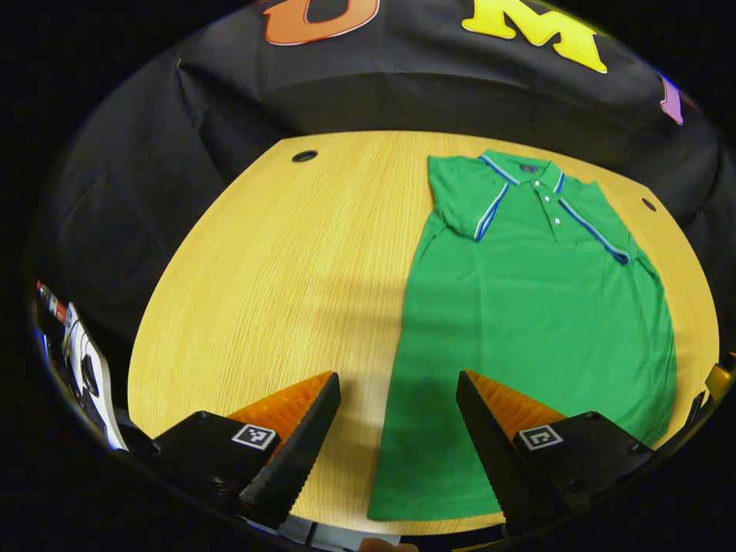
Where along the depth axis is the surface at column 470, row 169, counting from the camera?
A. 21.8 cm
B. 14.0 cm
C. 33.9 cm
C.
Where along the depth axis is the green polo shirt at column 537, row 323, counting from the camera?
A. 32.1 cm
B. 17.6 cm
B.
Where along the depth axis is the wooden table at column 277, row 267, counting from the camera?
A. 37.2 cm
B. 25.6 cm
B.
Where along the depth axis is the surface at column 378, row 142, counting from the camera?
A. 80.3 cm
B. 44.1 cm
B.
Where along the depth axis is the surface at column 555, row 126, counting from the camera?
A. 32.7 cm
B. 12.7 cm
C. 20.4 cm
A.
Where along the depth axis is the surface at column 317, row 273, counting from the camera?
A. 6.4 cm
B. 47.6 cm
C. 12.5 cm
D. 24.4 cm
D.
